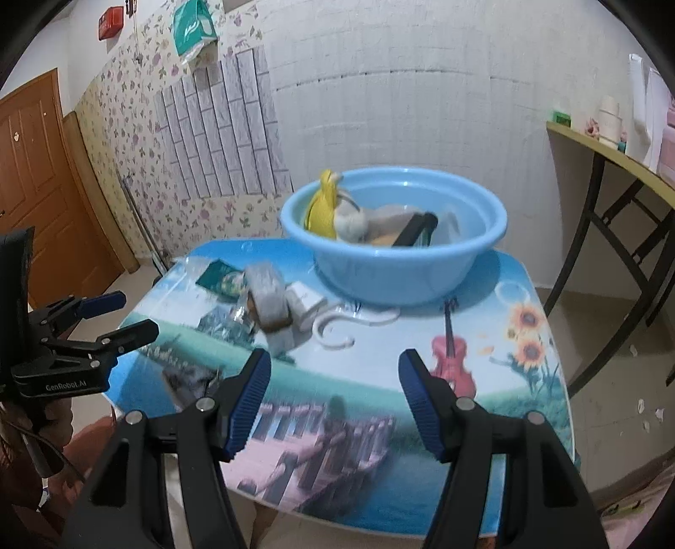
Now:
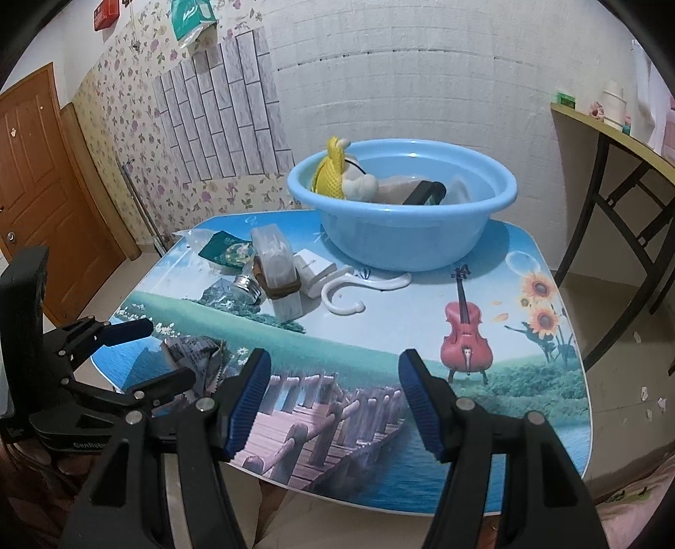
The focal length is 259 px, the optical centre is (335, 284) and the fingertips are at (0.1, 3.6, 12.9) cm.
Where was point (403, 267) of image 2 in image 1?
[393, 301]
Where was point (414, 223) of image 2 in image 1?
[403, 263]
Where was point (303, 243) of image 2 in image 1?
[297, 273]
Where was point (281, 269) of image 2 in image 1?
[273, 307]
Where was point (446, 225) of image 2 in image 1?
[436, 264]
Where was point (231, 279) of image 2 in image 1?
[227, 308]
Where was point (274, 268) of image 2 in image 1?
[267, 306]
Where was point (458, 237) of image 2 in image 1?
[448, 272]
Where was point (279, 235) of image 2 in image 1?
[272, 271]
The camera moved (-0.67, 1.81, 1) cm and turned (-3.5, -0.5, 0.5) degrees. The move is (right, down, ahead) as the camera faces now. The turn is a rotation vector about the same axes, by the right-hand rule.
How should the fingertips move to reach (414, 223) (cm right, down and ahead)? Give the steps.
In image 1: (403, 263)
Lens distortion: too large to triangulate
Depth by eye ≈ 19.0 cm
Right of the camera ≈ 6.1 cm
Down from the camera ≈ -4.7 cm
From the fingertips = (right, down, depth) − fingertips = (6.1, -4.7, 19.0) − (0.1, 3.6, 12.9) = (6.0, -8.3, 6.1) cm
Between the fingers? no
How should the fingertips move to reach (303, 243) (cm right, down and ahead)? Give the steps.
In image 1: (297, 273)
Lens distortion: too large to triangulate
Depth by eye ≈ 33.6 cm
Right of the camera = (x − centre x) × depth / focal length = (303 − 335) × 33.6 / 259 = -4.2 cm
Down from the camera = (y − centre y) × depth / focal length = (243 − 284) × 33.6 / 259 = -5.3 cm
From the fingertips = (right, down, depth) − fingertips = (-4.2, -5.3, 33.6) − (0.1, 3.6, 12.9) = (-4.3, -8.9, 20.7) cm
Between the fingers? no
